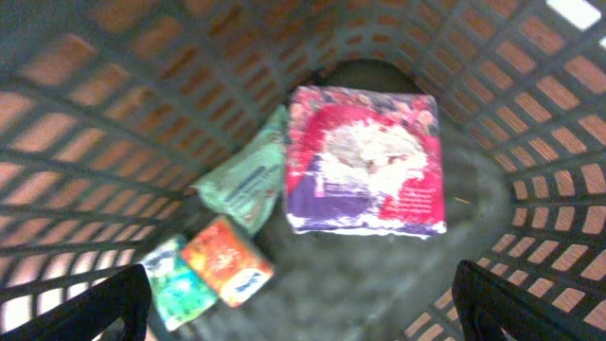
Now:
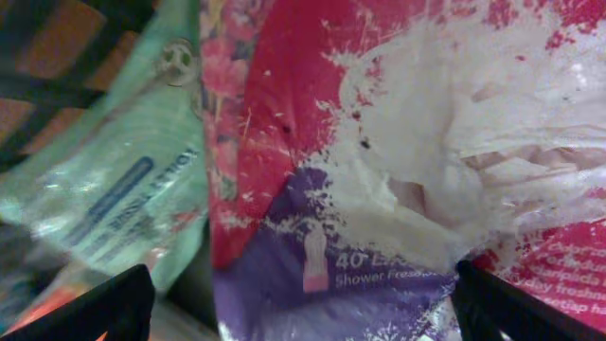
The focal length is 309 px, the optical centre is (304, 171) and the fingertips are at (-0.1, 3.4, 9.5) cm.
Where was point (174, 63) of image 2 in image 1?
[275, 136]
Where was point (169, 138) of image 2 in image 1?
[271, 159]
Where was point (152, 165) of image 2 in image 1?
[264, 169]
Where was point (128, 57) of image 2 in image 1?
[257, 134]
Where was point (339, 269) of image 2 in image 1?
[327, 190]
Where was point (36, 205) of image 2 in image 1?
[219, 184]
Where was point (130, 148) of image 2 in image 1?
[257, 162]
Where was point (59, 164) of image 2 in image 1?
[229, 168]
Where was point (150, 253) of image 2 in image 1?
[256, 206]
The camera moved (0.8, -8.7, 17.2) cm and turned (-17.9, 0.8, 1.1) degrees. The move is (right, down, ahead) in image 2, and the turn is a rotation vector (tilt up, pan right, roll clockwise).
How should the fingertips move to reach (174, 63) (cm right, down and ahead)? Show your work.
Same point in image 1: (275, 136)
Lens distortion: small
Corrected for the turn = (275, 136) rotated by (17.9, -0.8, -1.1) degrees = (266, 32)
Disparity in x = 266 - 174 = 92 px
Pixels from centre = 266 - 304 = -38 px
Depth = (focal length · move right - pixels from centre · move ahead) / disparity = (309 · 0.8 - (-38) · 17.2) / 92 = (247.2 - (-653.6)) / 92 = 900.8 / 92 = 9.8 cm
Right of the camera = (x - centre x) · depth / focal length = (174 - 304) · 9.8 / 309 = -4.1 cm
Down from the camera = (y - centre y) · depth / focal length = (63 - 171) · 9.8 / 309 = -3.4 cm
From the fingertips = (right, down, depth) - fingertips = (-4.1, -3.4, 9.8) - (-0.1, 3.4, 9.5) = (-4.0, -6.8, 0.3) cm
Between the fingers? no
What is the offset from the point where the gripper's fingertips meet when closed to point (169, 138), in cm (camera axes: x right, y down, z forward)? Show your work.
Same point in image 1: (271, 159)
Lens distortion: small
Corrected for the turn = (271, 159) rotated by (17.9, -0.8, -1.1) degrees = (263, 58)
Disparity in x = 263 - 169 = 94 px
Pixels from centre = 263 - 304 = -41 px
Depth = (focal length · move right - pixels from centre · move ahead) / disparity = (309 · 0.8 - (-41) · 17.2) / 94 = (247.2 - (-705.2)) / 94 = 952.4 / 94 = 10.1 cm
Right of the camera = (x - centre x) · depth / focal length = (169 - 304) · 10.1 / 309 = -4.4 cm
Down from the camera = (y - centre y) · depth / focal length = (138 - 171) · 10.1 / 309 = -1.1 cm
From the fingertips = (right, down, depth) - fingertips = (-4.4, -1.1, 10.1) - (-0.1, 3.4, 9.5) = (-4.3, -4.5, 0.6) cm
Between the fingers? no
